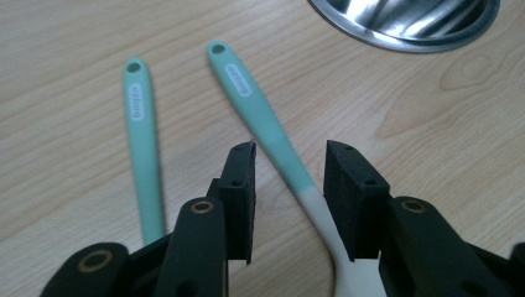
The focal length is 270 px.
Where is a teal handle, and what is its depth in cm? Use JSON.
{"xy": [139, 107], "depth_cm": 14.2}
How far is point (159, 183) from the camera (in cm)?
13.1
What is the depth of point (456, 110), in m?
0.156
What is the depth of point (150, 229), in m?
0.122
